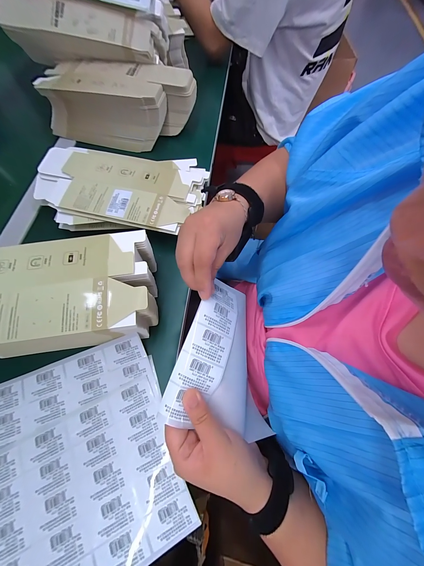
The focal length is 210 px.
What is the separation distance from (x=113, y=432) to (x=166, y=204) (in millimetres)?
321

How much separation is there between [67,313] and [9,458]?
0.185 metres

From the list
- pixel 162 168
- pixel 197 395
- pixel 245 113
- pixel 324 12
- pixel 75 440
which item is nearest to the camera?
pixel 197 395

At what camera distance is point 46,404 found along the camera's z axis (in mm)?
268

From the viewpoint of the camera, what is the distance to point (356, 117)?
19.6 centimetres

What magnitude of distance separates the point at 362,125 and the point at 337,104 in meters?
0.102

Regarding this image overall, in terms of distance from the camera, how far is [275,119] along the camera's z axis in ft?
2.495

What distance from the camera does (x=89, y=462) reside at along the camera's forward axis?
0.804 ft

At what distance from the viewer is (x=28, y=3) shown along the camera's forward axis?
1.246 ft

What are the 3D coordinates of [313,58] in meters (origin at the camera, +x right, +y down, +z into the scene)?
(0.293, -0.648, 0.617)

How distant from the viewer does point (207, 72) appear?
603 mm

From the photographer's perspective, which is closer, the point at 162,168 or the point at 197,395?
the point at 197,395

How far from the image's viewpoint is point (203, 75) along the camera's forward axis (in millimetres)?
610

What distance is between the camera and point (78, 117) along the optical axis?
16.75 inches

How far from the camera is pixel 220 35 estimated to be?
526mm

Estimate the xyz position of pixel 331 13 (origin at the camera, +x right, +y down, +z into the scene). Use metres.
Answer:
(0.297, -0.670, 0.533)

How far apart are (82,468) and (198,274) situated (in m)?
0.259

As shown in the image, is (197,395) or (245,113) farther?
(245,113)

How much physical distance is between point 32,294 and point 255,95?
82.1 centimetres

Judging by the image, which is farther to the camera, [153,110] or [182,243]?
[153,110]

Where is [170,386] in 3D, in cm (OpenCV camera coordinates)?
(-4.2, 10.4, 21.7)

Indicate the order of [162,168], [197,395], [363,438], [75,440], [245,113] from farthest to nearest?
[245,113]
[162,168]
[75,440]
[197,395]
[363,438]
